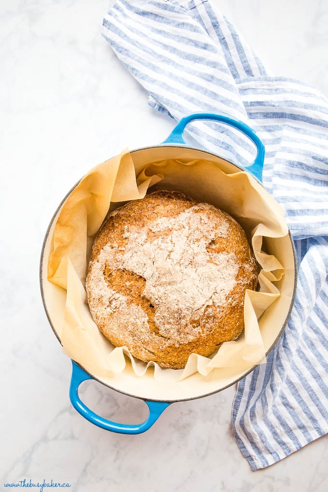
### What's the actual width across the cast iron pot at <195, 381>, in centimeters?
Looks like 25.6 centimeters.

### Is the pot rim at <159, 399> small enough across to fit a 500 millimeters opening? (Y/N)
Y.

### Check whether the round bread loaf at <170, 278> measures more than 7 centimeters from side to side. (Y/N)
Y.

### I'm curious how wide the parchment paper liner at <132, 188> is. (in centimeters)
Best guess: 25.1 centimeters.

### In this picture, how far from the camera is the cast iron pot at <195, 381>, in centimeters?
It's 59.1 centimeters away.

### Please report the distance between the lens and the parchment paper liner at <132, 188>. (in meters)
It's roughly 0.598 meters from the lens.

